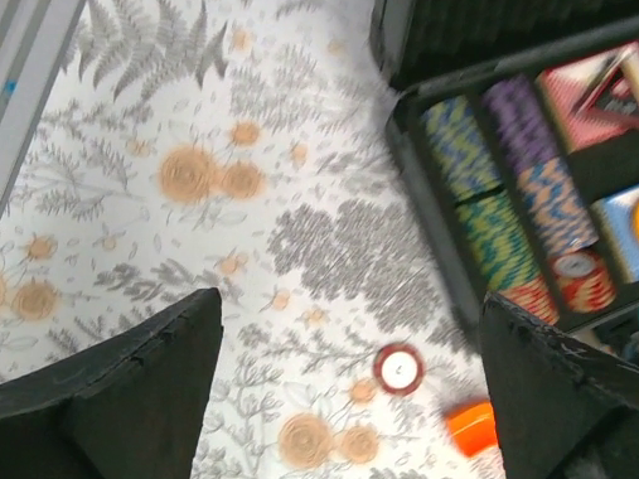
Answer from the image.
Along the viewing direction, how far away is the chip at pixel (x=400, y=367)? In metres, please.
0.415

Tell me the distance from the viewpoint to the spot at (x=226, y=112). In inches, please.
17.3

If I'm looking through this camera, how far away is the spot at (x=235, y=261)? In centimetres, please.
42.0

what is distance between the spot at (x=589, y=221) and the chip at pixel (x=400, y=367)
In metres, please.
0.180

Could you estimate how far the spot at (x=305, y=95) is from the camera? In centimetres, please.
44.6

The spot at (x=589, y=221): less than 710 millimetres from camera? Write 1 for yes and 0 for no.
1

